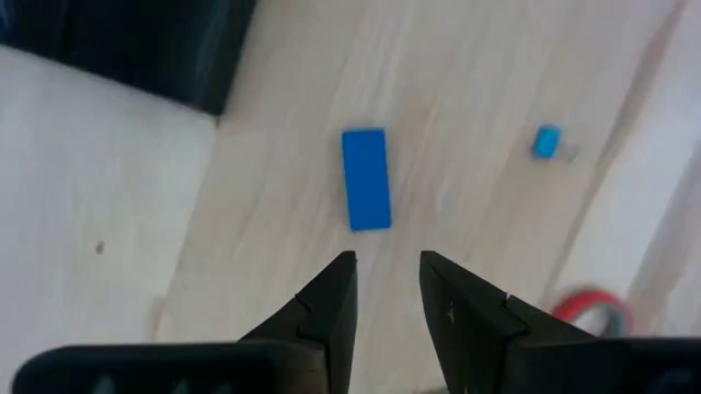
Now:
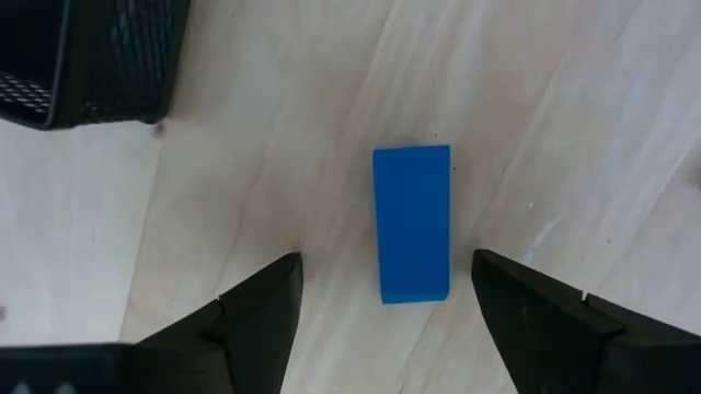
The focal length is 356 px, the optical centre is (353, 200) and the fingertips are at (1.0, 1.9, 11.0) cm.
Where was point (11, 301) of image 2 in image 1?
[107, 240]
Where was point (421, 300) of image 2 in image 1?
[375, 227]
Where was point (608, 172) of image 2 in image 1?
[475, 148]
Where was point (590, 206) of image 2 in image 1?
[468, 169]
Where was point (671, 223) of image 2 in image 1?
[514, 179]
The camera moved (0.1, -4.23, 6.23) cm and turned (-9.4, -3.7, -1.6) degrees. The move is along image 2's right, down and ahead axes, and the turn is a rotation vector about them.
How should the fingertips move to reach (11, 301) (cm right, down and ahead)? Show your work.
Same point in image 1: (107, 240)
Lens distortion: small
Without the rotation = (107, 240) rotated by (9.4, 3.7, 1.6) degrees = (140, 175)
Disparity in x = 140 - 11 = 129 px
Pixels from centre = 140 - 353 = -213 px
Depth = (focal length · move right - pixels from centre · move ahead) / disparity = (356 · 0.1 - (-213) · 6.23) / 129 = (35.6 - (-1326.99)) / 129 = 1362.59 / 129 = 10.6 cm
Right of the camera = (x - centre x) · depth / focal length = (11 - 353) · 10.6 / 356 = -10.2 cm
Down from the camera = (y - centre y) · depth / focal length = (301 - 200) · 10.6 / 356 = 3.0 cm
From the fingertips = (right, down, depth) - fingertips = (-10.2, 3.0, 10.6) - (1.0, 1.9, 11.0) = (-11.2, 1.1, -0.4) cm
Between the fingers? no
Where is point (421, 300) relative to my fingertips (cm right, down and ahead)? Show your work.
Same point in image 1: (375, 227)
Lens distortion: small
Without the rotation = (375, 227) rotated by (9.4, 3.7, 1.6) degrees = (398, 169)
Disparity in y = 169 - 300 = -131 px
Pixels from centre = 169 - 200 = -31 px
Depth = (focal length · move down - pixels from centre · move ahead) / disparity = (356 · (-4.23) - (-31) · 6.23) / (-131) = (-1505.88 - (-193.13)) / (-131) = -1312.75 / (-131) = 10.0 cm
Right of the camera = (x - centre x) · depth / focal length = (421 - 353) · 10.0 / 356 = 1.9 cm
Down from the camera = (y - centre y) · depth / focal length = (300 - 200) · 10.0 / 356 = 2.8 cm
From the fingertips = (right, down, depth) - fingertips = (1.9, 2.8, 10.0) - (1.0, 1.9, 11.0) = (0.9, 0.9, -1.0) cm
Between the fingers? yes
